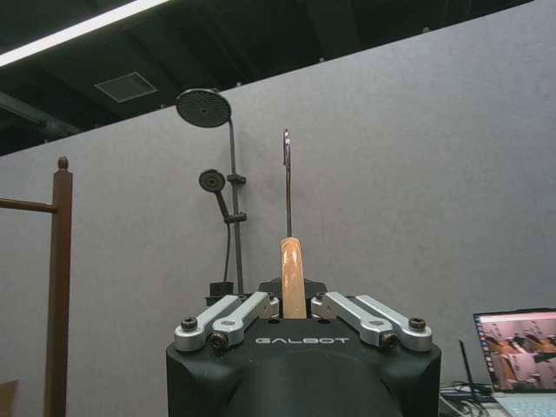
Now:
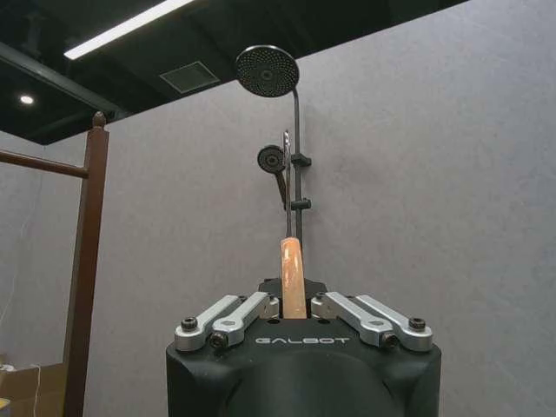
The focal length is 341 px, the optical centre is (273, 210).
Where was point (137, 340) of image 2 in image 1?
[92, 349]
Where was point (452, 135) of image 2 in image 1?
[356, 159]
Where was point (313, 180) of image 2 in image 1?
[248, 195]
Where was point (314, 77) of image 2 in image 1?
[246, 106]
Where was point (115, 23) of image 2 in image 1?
[45, 33]
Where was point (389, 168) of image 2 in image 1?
[310, 185]
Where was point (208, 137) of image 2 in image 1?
[153, 158]
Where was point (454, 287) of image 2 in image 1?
[361, 279]
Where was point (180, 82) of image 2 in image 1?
[116, 91]
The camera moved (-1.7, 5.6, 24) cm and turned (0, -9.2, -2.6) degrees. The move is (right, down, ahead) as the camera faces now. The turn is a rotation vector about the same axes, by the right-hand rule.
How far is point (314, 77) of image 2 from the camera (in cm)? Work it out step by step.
Same point in image 1: (246, 106)
Lens distortion: small
With the camera's turn undone = (246, 106) rotated by (0, 9.2, 2.6) degrees = (306, 106)
Parallax in y = 106 - 77 = 29 px
Pixels from centre = 106 - 210 = -104 px
Depth = (focal length * move down - pixels from centre * move ahead) / parallax = (341 * 5.6 - (-104) * 24) / 29 = (1909.6 - (-2496)) / 29 = 4405.6 / 29 = 151.9 cm
